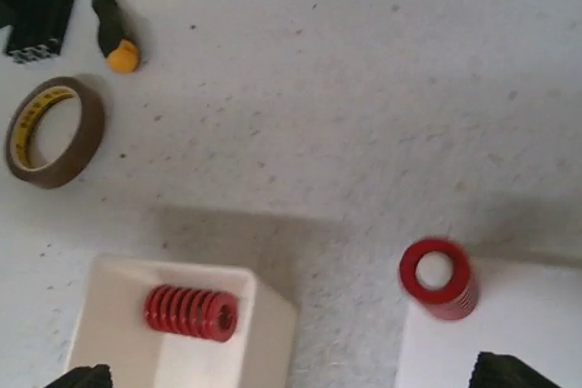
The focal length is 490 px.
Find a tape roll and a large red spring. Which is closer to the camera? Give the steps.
Tape roll: at (60, 171), depth ~ 40.1 cm
Large red spring: at (200, 313), depth ~ 28.9 cm
Compare the depths: 28.9 < 40.1
Closer to the camera: large red spring
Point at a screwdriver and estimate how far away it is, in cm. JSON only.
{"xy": [122, 54], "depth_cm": 39.7}
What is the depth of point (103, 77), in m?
0.432
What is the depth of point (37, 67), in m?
0.478
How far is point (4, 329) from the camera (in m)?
0.391
